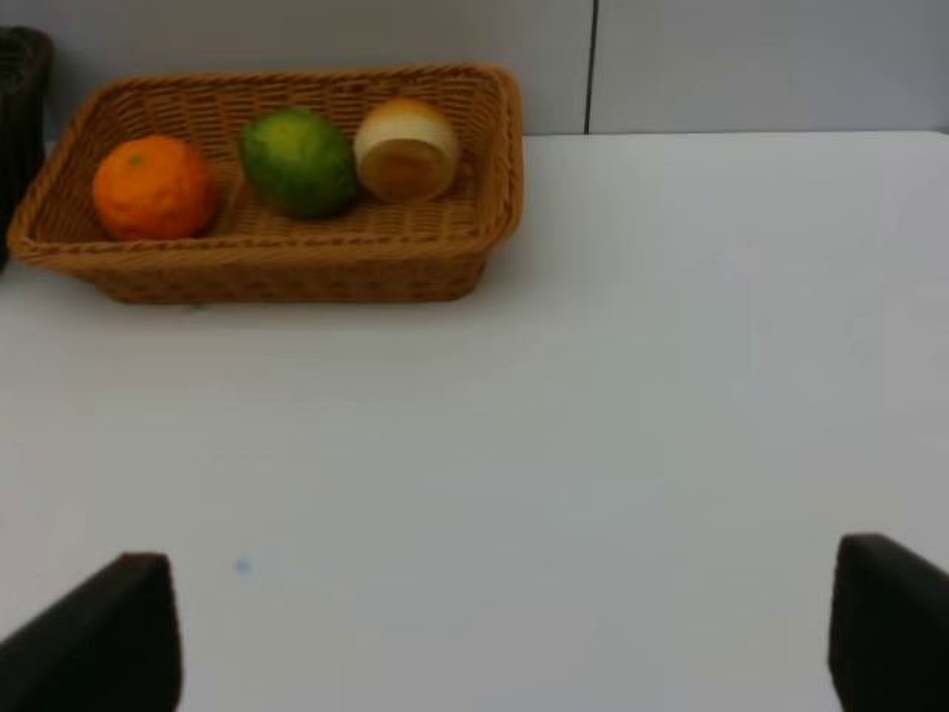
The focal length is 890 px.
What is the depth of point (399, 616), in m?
0.404
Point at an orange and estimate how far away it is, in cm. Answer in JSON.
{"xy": [153, 186], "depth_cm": 56.7}
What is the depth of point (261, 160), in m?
0.569
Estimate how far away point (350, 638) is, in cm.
39.9
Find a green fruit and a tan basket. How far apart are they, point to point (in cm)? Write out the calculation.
Green fruit: pixel (298, 162), depth ≈ 56.5 cm
Tan basket: pixel (377, 252), depth ≈ 49.7 cm
Difference in the image plane ≈ 8.6 cm
Depth difference = 56.5 − 49.7 = 6.8 cm
Distance = √(difference in the image plane² + depth difference²) = √(8.6² + 6.8²) = 11.0 cm
